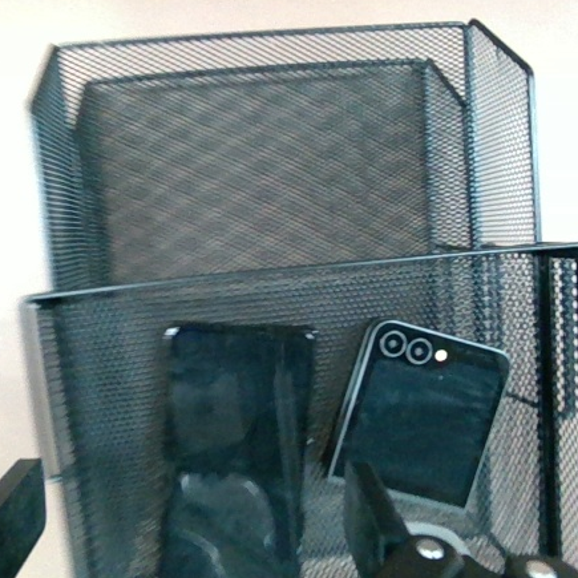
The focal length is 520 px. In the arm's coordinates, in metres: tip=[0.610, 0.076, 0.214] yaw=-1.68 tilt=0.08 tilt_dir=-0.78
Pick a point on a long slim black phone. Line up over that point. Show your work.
Long slim black phone: pixel (237, 432)
Spot straight below the gripper: (200, 404)
Gap right in the picture ~ 0.018 m
Gap up in the picture ~ -0.013 m
Picture right, in the arm's axes = (cos(yaw), sin(yaw)) = (cos(-1.68), sin(-1.68)) = (-0.109, -0.994)
Picture up, in the arm's axes = (-sin(yaw), cos(yaw)) = (0.994, -0.109)
Move = gap right * picture right + gap up * picture up = 0.018 * (-0.109, -0.994) + (-0.013) * (0.994, -0.109) = (-0.015, -0.016) m
Goal = tip + move = (0.610, 0.076) + (-0.015, -0.016) = (0.595, 0.060) m
Distance to move = sqrt((-0.015)**2 + (-0.016)**2) = 0.022 m
Lined up already (within 0.02 m)? 0.022 >= 0.02, so no
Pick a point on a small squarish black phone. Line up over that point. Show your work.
Small squarish black phone: pixel (424, 412)
Spot straight below the gripper: (200, 404)
Gap right in the picture ~ 0.106 m
Gap up in the picture ~ -0.003 m
Picture right, in the arm's axes = (cos(yaw), sin(yaw)) = (cos(-1.68), sin(-1.68)) = (-0.109, -0.994)
Picture up, in the arm's axes = (-sin(yaw), cos(yaw)) = (0.994, -0.109)
Move = gap right * picture right + gap up * picture up = 0.106 * (-0.109, -0.994) + (-0.003) * (0.994, -0.109) = (-0.015, -0.105) m
Goal = tip + move = (0.610, 0.076) + (-0.015, -0.105) = (0.595, -0.029) m
Distance to move = sqrt((-0.015)**2 + (-0.105)**2) = 0.106 m
Lined up already (within 0.02 m)? 0.106 >= 0.02, so no
